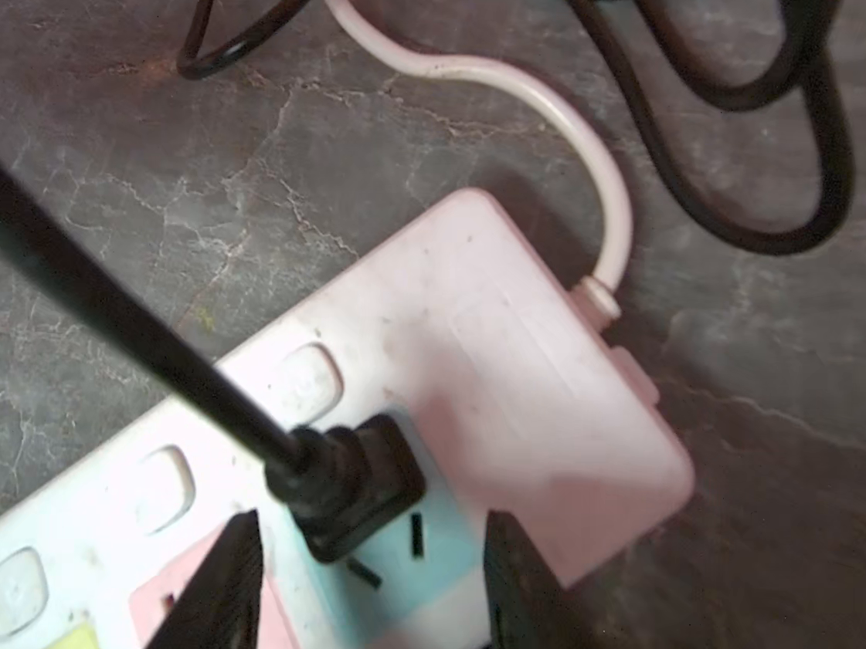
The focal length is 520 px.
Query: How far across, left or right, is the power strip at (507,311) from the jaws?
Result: Right 29 millimeters
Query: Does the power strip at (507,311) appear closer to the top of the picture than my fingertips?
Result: Yes
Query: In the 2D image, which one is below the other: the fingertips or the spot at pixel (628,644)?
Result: The spot at pixel (628,644)
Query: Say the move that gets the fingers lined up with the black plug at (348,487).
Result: Left 5 millimeters; up 16 millimeters
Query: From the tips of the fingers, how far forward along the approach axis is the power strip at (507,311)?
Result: 36 millimeters
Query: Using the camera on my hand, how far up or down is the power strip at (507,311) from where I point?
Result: Up 25 millimeters
